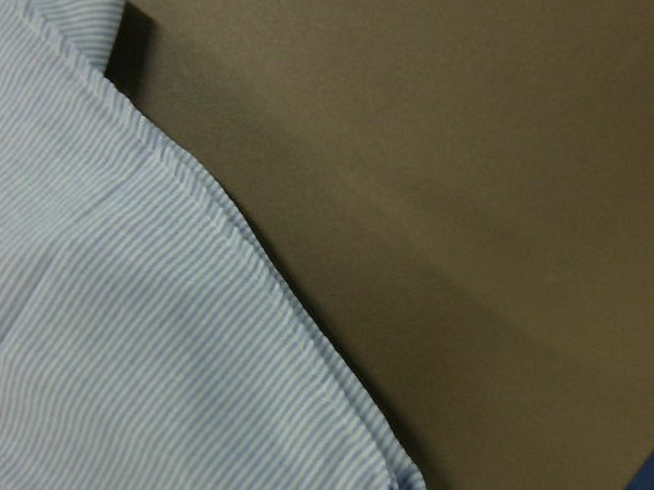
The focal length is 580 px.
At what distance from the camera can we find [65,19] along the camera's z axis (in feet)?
0.692

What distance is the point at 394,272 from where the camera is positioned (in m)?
0.190

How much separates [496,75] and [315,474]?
0.445ft

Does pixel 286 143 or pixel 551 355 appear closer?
pixel 551 355

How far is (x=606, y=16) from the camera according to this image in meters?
0.181

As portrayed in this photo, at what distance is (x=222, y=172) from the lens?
0.668 feet

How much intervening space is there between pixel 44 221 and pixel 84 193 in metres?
0.016

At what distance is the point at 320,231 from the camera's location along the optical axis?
19.6 centimetres

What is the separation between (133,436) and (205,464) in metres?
0.025

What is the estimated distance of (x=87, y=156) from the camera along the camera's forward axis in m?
0.204

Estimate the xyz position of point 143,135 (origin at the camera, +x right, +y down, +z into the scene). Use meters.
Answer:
(-0.062, -0.037, 0.200)

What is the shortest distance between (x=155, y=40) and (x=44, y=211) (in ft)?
0.234

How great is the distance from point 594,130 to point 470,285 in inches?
2.45

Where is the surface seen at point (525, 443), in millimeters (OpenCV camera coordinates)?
(62, 62, 180)

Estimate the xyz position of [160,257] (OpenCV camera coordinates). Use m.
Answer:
(-0.053, 0.004, 0.188)

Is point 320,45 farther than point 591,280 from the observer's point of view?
Yes

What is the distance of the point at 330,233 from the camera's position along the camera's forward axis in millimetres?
195

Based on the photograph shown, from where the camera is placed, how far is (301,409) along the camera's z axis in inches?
6.82

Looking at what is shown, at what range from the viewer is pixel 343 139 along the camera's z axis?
7.70 inches

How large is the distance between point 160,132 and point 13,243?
6.2 centimetres
